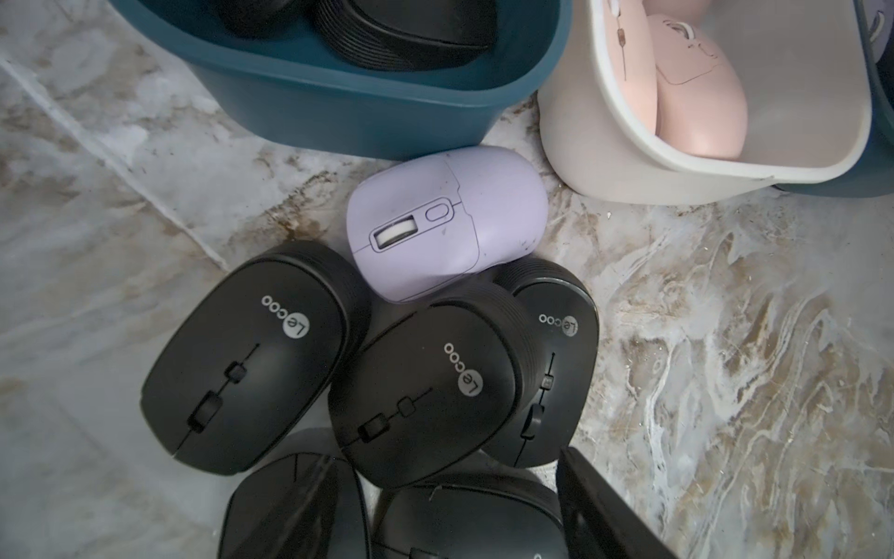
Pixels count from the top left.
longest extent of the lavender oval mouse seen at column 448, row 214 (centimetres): 10.0
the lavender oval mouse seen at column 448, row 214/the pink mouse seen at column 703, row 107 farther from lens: pink mouse
